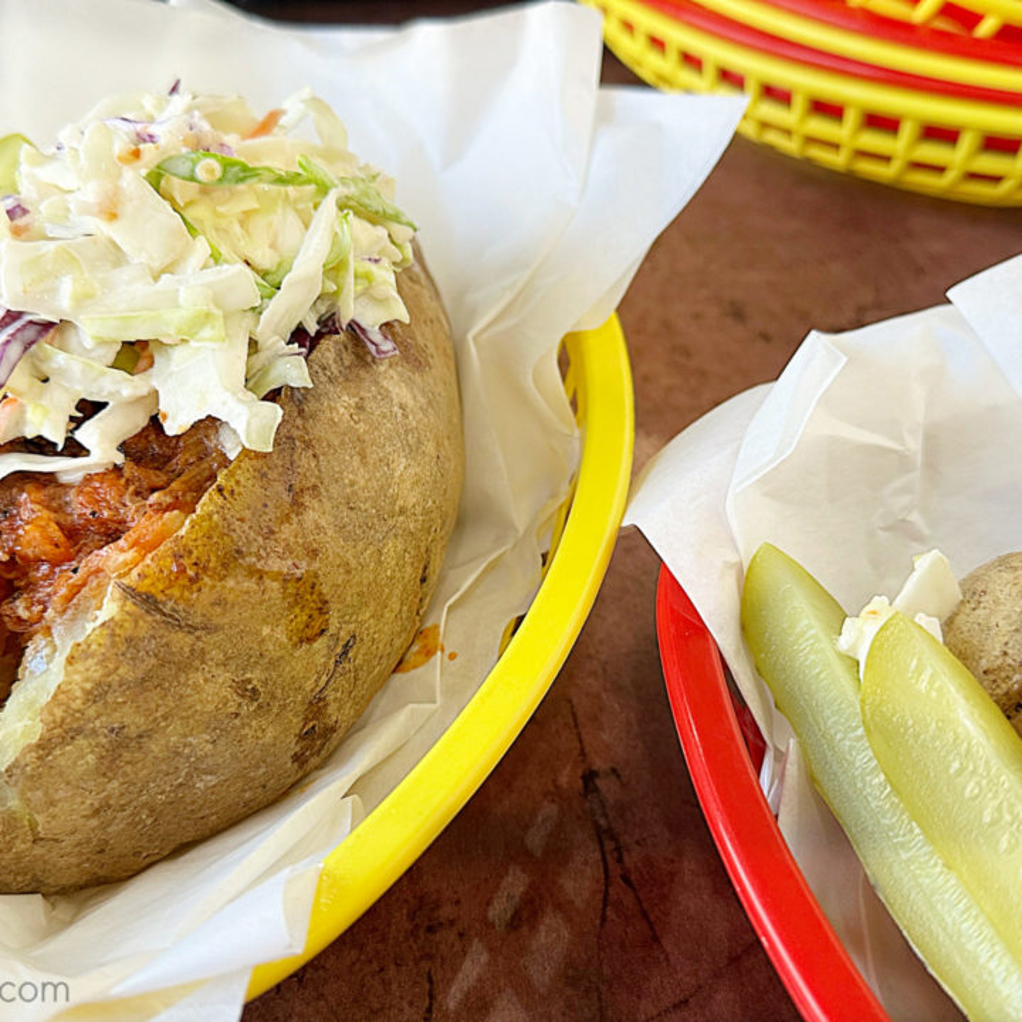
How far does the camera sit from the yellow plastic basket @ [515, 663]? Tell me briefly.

Depth: 334 millimetres.

